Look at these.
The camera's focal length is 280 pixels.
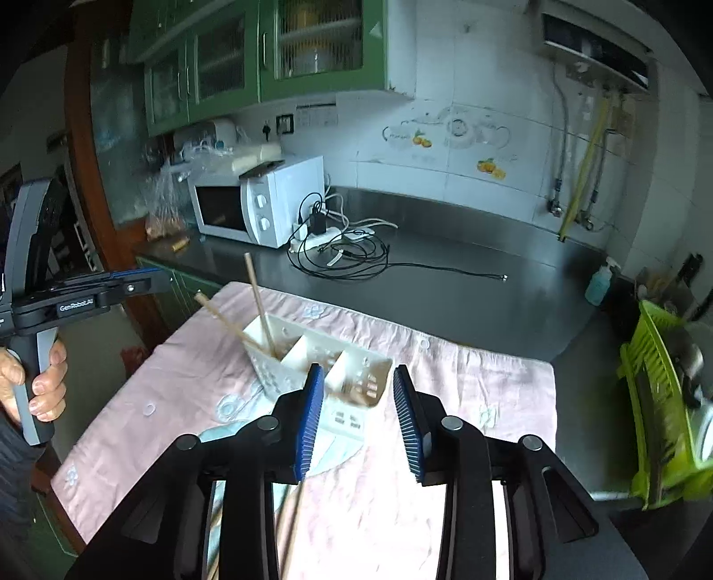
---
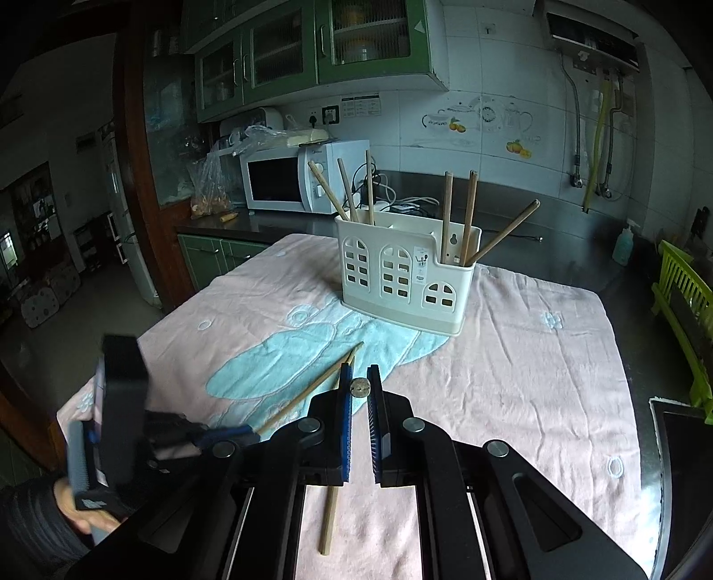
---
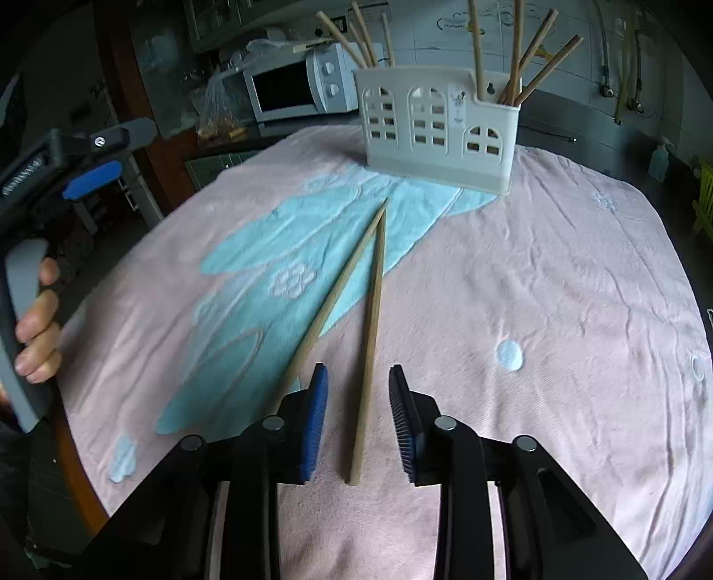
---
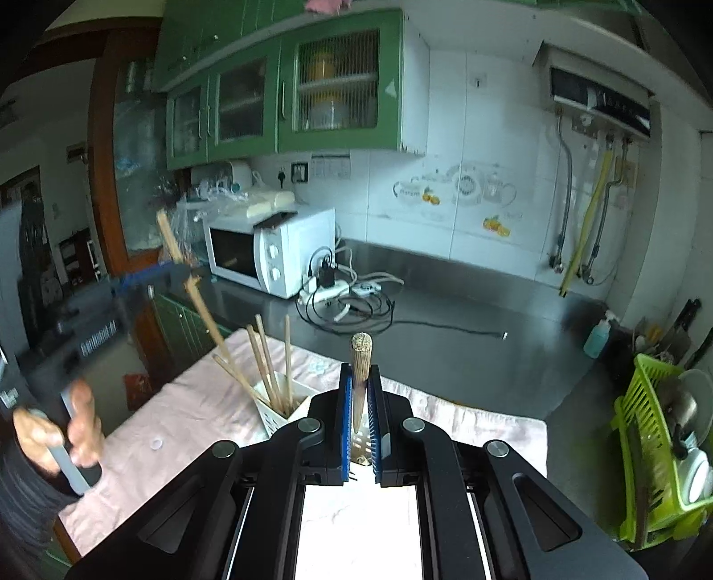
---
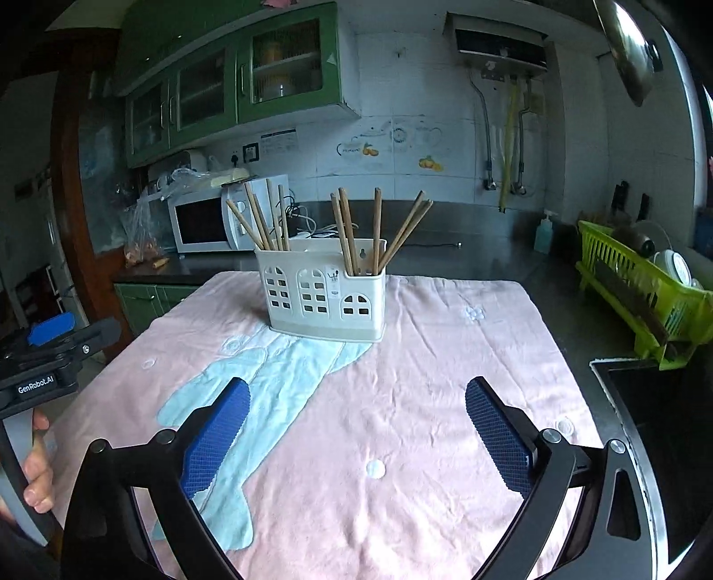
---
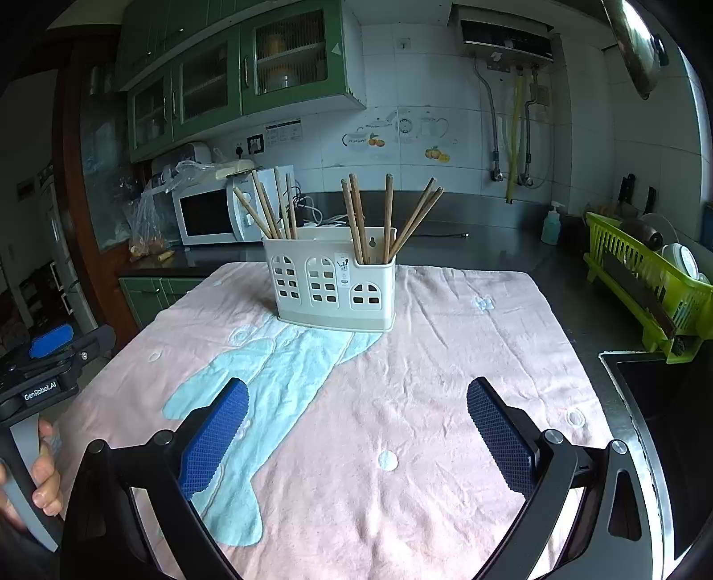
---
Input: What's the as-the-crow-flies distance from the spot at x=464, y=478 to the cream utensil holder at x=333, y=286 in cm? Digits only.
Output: 29.7
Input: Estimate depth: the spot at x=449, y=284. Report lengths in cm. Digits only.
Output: 52.7
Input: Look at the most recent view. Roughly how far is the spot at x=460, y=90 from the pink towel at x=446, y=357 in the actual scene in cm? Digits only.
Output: 103.1
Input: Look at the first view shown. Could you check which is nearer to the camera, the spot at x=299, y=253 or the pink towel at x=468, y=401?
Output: pink towel at x=468, y=401
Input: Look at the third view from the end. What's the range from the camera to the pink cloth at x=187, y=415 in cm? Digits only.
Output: 45.0
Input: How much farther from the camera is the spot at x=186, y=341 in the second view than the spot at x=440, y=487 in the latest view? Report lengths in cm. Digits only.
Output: 18.1
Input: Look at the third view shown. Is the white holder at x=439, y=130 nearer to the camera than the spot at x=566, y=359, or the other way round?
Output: spot at x=566, y=359
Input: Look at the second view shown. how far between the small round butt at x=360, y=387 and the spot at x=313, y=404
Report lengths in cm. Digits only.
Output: 2.4
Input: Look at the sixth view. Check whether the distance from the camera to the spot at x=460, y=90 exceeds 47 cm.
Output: Yes
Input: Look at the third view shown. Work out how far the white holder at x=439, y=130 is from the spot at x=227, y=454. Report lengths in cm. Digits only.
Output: 32.5
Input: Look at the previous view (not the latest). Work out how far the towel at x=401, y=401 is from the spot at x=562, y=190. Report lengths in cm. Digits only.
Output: 100.1
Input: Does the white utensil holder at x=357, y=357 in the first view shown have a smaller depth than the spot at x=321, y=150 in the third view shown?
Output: Yes
